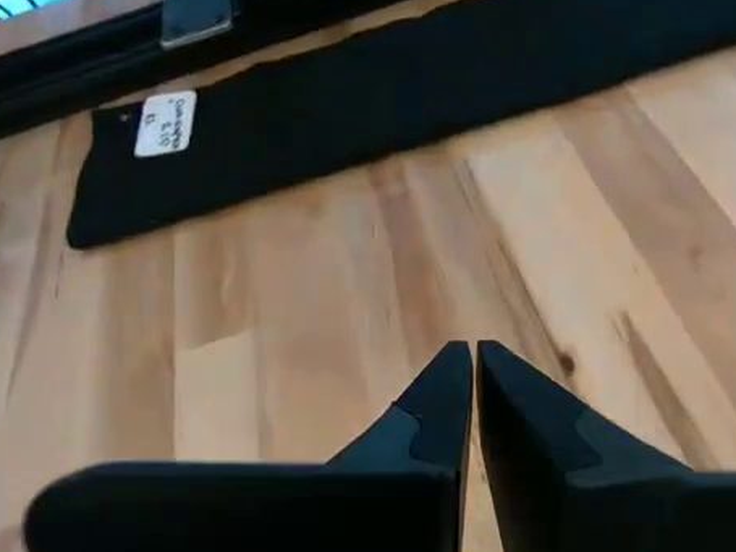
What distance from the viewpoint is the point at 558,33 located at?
0.30m

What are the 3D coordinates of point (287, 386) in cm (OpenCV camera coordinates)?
(-3.3, 4.7, 22.7)

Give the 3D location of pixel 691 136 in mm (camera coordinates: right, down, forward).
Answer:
(153, -66, 232)

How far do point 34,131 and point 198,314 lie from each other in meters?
0.23

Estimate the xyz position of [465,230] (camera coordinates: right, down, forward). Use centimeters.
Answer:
(4.6, -2.1, 24.1)

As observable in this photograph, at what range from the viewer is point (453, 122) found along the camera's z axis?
0.932 feet

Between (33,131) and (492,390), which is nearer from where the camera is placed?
(492,390)

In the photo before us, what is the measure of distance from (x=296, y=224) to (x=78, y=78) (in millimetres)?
229

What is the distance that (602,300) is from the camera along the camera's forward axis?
0.672 ft

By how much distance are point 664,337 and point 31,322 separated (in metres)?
0.30

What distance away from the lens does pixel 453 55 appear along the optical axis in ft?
1.03

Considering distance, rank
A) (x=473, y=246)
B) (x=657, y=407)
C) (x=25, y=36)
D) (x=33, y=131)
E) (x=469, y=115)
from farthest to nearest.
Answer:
(x=25, y=36), (x=33, y=131), (x=469, y=115), (x=473, y=246), (x=657, y=407)

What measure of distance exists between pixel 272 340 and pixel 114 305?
0.09 metres

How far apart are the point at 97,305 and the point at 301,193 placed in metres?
0.12

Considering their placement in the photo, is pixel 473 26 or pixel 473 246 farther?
pixel 473 26

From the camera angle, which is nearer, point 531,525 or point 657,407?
point 531,525

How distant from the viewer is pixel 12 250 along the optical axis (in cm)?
32.1

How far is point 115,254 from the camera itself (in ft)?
0.97

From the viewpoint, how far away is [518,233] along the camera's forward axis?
9.13 inches

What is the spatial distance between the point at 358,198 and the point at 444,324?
0.09 meters

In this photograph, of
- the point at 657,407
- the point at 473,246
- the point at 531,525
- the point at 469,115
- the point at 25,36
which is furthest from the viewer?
the point at 25,36

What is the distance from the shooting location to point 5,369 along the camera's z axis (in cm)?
27.3

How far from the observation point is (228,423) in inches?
8.87
